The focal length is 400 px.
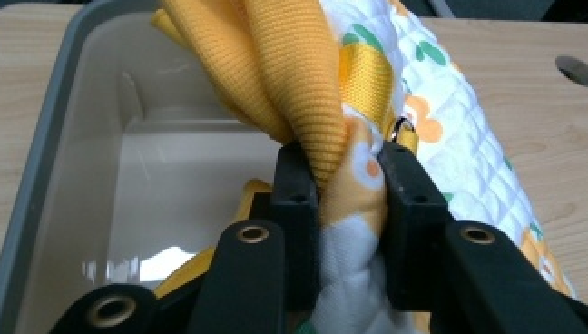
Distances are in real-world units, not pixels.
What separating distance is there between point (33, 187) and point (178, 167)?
0.116m

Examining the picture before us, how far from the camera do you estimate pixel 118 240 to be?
22.7 centimetres

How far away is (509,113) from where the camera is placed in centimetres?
35.2

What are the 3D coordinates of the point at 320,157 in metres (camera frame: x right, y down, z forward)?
(0.006, -0.002, 0.087)

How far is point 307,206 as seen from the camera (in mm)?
76

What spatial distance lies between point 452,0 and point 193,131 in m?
1.822

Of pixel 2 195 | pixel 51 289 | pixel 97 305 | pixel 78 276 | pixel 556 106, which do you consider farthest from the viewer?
pixel 556 106

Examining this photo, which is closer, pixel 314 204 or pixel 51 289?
pixel 314 204

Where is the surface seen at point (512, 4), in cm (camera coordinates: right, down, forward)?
(105.2, -78.2, 183.0)

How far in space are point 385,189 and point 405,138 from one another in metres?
0.041

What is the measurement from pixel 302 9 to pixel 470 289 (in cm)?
6.5

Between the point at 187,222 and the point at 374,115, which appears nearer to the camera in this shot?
the point at 374,115

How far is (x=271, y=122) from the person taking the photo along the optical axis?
0.097 m

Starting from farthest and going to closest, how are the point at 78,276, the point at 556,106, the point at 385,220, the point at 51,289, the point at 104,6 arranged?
1. the point at 556,106
2. the point at 104,6
3. the point at 78,276
4. the point at 51,289
5. the point at 385,220

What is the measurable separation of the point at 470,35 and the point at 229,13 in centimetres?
39.5

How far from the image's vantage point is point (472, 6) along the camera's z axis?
1751 mm

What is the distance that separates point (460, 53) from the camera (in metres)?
0.390

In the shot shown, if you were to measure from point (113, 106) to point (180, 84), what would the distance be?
44 millimetres

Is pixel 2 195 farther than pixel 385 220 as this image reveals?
Yes

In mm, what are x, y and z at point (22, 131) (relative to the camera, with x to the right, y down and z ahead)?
(-177, -23, 259)

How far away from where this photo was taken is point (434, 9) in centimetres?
166.2

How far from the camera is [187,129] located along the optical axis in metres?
0.274

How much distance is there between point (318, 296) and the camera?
8.2 centimetres
